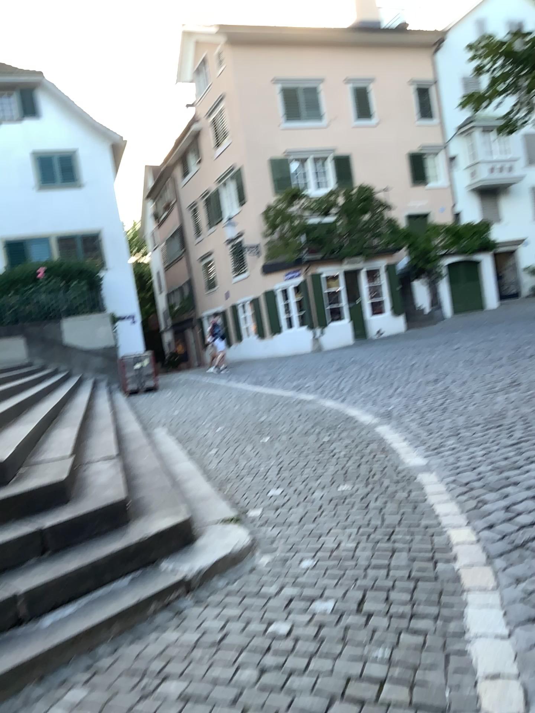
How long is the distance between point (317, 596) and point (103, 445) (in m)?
2.78

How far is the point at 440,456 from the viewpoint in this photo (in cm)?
472

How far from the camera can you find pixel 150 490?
13.8ft

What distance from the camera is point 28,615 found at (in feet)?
8.65

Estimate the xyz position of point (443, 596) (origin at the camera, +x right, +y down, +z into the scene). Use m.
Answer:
(0.77, 1.08, 2.60)

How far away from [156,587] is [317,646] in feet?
2.92

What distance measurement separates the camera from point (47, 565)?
2891mm

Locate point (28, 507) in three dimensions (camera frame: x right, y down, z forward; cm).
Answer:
(-134, 89, 336)

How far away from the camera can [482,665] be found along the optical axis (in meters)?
2.08

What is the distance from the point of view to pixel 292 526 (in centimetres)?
367

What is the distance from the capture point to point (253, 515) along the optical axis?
395 centimetres

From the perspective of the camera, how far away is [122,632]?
8.54 feet

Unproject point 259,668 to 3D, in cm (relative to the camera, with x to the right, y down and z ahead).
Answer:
(-3, 119, 221)

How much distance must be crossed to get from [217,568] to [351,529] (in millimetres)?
850

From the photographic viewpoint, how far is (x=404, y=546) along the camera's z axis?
318 centimetres

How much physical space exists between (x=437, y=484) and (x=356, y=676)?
2.20m
